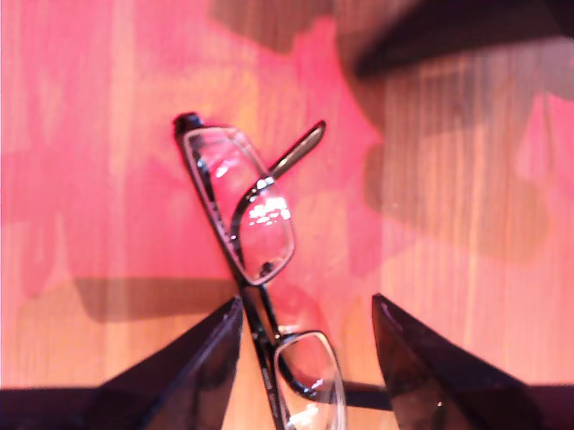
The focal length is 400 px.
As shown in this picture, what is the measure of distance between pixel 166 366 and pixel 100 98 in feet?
0.295

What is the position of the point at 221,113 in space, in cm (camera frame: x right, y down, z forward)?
(-2.4, -3.7, 13.9)

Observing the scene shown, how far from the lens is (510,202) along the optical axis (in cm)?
16.0

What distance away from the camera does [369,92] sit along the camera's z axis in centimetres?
14.9

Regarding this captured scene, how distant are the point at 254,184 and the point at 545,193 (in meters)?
0.117

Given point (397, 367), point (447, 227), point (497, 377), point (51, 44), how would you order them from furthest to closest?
point (447, 227), point (51, 44), point (397, 367), point (497, 377)

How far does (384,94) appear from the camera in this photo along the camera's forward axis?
0.150 meters

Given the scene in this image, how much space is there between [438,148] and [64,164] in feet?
0.428

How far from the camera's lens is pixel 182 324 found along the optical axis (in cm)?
13.7

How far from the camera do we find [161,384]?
8.1 cm

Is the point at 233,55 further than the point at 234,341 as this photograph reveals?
Yes

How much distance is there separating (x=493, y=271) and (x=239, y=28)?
0.429ft

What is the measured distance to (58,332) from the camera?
0.427 ft

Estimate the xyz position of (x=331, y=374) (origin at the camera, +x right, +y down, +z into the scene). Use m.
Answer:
(0.014, 0.056, 0.147)

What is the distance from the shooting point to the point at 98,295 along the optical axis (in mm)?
132

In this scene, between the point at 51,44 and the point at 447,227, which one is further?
the point at 447,227

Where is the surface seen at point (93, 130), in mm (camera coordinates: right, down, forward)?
(-64, -29, 131)

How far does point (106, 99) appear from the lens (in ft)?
0.432

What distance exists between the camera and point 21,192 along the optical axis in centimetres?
12.7

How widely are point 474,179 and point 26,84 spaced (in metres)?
0.159

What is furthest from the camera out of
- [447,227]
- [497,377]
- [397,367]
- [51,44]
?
[447,227]

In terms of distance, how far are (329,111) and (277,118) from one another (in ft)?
0.063

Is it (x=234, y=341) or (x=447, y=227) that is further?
(x=447, y=227)
